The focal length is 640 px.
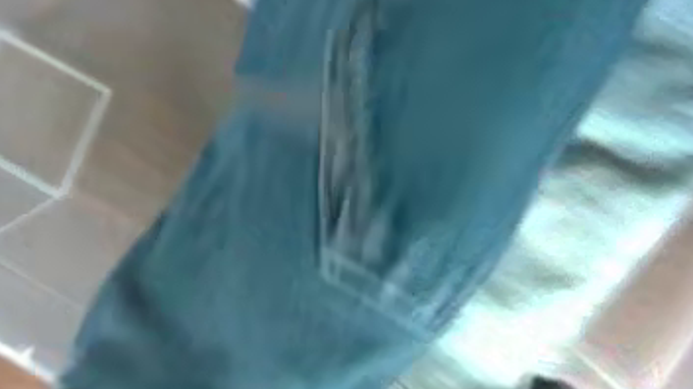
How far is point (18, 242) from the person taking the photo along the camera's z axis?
1.201 feet

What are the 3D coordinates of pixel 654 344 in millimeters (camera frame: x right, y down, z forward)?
(163, 80, 358)

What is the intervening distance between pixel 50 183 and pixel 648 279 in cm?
33.7

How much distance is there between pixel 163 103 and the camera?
1.143 feet

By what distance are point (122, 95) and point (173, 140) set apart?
0.128 ft

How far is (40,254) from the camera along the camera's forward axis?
14.42 inches

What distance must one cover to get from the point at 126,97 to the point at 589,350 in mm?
290

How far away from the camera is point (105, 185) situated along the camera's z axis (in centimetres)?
35.7

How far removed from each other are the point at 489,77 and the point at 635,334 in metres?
0.21

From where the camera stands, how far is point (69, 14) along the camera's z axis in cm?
34.3

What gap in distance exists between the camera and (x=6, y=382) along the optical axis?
0.38 m

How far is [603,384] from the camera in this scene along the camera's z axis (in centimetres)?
36.2

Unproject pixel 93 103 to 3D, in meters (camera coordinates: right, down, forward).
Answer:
(-0.145, -0.052, 0.350)

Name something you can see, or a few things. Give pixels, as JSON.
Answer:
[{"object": "pale garment", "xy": [640, 136]}, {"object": "denim", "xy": [405, 175]}]

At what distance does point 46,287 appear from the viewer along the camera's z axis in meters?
0.37
